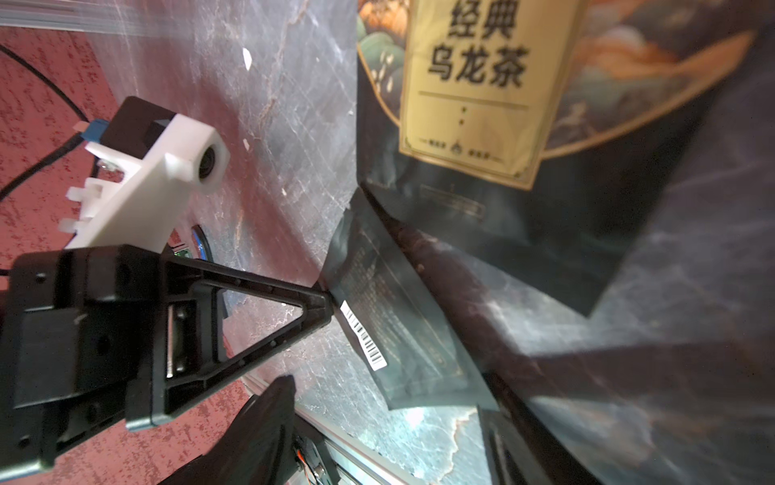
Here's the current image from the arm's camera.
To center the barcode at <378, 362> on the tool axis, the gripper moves 0.3 cm to the left and 2.8 cm down.
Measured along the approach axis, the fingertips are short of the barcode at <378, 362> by 3.5 cm.
